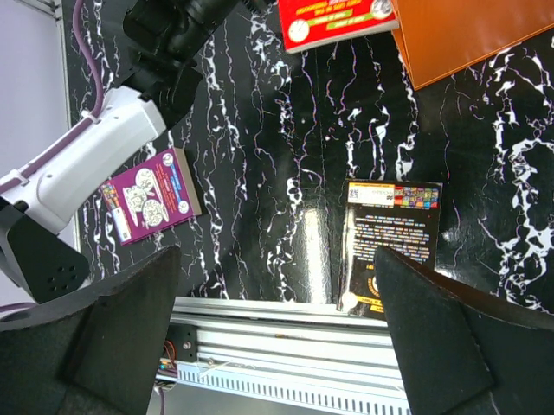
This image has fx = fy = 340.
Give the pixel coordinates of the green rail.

No green rail in view, so I can't say.

Does the photo show an aluminium rail? (yes/no)

yes

